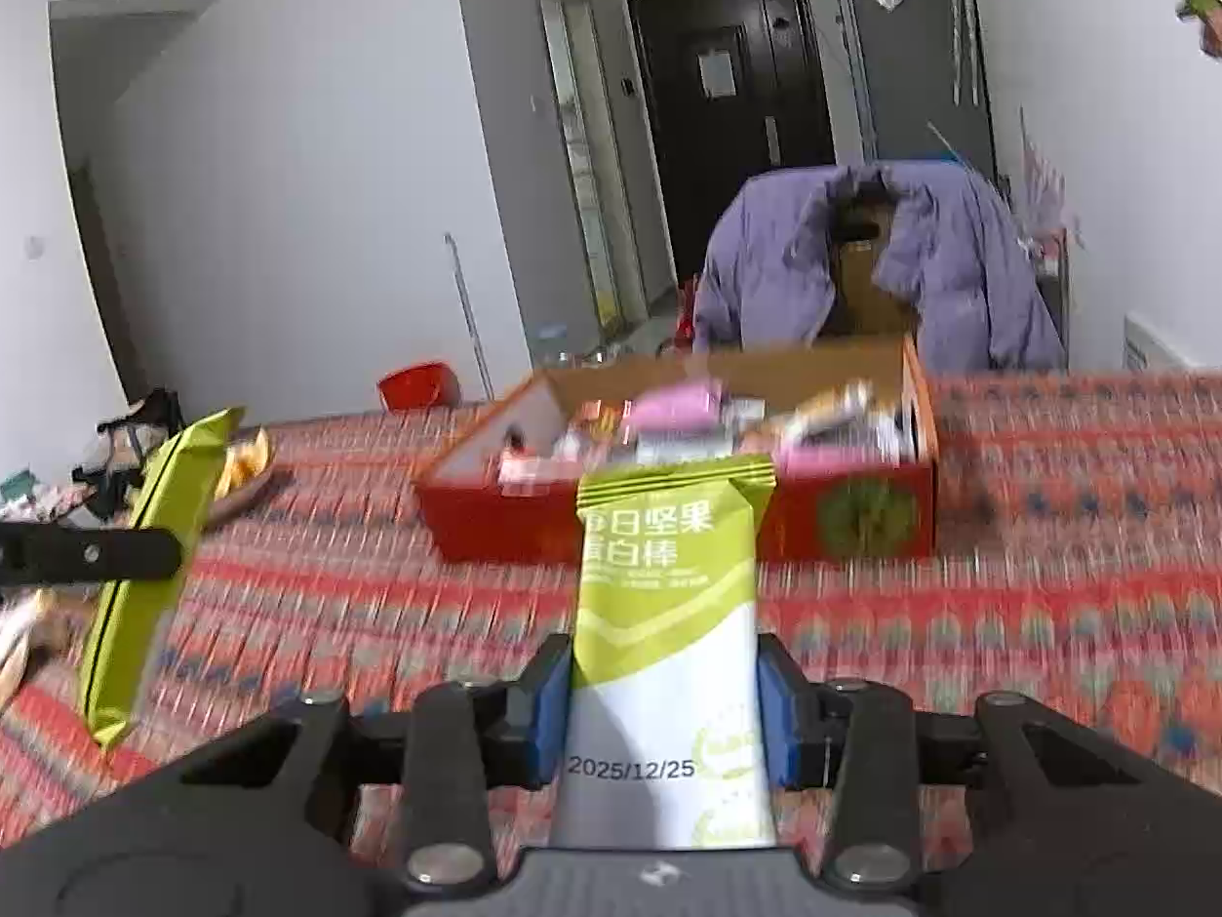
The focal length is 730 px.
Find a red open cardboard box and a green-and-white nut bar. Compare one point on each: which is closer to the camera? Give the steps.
Red open cardboard box: pixel (856, 518), depth ≈ 38.8 cm
Green-and-white nut bar: pixel (671, 625), depth ≈ 13.7 cm
Comparison: 13.7 < 38.8
Closer to the camera: green-and-white nut bar
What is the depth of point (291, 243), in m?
3.02
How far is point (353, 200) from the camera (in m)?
2.85
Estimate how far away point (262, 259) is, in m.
3.10
